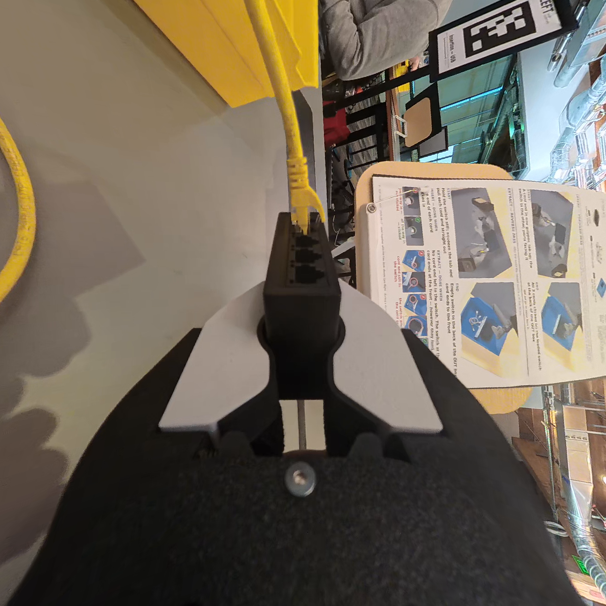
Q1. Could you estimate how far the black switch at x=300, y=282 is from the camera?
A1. About 8.2 cm.

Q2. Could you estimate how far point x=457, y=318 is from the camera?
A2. About 33.5 cm.

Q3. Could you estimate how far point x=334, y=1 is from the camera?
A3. About 78.7 cm.

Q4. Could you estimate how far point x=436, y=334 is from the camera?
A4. About 33.2 cm.

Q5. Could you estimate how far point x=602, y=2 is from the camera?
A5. About 279.8 cm.

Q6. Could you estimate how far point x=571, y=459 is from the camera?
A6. About 386.8 cm.

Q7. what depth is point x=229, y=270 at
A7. It's about 27.7 cm away.

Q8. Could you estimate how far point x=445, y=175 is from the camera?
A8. 35.2 cm from the camera.

